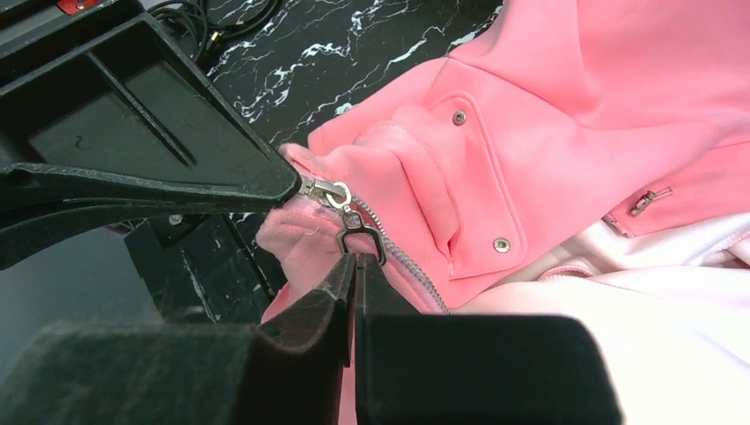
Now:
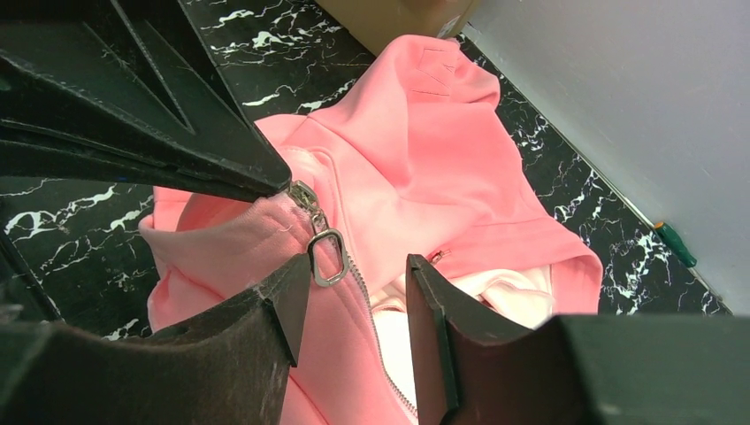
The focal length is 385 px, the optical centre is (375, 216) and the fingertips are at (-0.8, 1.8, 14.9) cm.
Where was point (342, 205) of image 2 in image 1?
[492, 156]
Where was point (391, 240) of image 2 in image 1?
[561, 189]
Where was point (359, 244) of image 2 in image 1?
[517, 200]
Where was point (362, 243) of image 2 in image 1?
[520, 199]
